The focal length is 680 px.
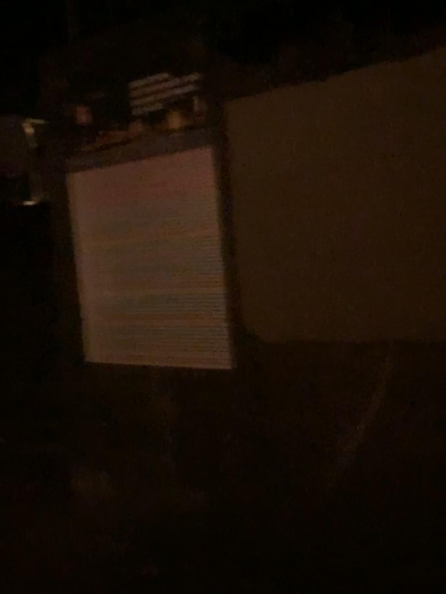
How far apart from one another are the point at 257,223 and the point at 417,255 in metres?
0.64

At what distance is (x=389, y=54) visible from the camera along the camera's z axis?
2.19 metres

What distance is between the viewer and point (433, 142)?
2.13 m

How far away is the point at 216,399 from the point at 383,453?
28.6 inches

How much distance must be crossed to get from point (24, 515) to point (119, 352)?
3.93 ft

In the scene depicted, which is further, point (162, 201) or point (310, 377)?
point (162, 201)

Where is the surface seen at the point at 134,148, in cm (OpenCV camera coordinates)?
(-38, -64, 287)

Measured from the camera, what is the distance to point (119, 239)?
2.99 meters

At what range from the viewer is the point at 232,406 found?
2742mm

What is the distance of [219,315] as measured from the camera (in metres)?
2.73

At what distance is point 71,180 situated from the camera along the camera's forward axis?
3.12 m

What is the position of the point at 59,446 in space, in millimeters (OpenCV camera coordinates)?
(-819, 750, 3423)

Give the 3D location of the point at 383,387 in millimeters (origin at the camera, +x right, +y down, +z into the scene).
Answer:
(552, 311, 2341)

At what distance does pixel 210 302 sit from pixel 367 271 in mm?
702

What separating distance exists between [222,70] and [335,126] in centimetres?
54

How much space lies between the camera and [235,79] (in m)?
2.54

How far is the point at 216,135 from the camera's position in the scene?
103 inches

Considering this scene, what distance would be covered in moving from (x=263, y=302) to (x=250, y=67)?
89 centimetres

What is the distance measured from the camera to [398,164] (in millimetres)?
2212
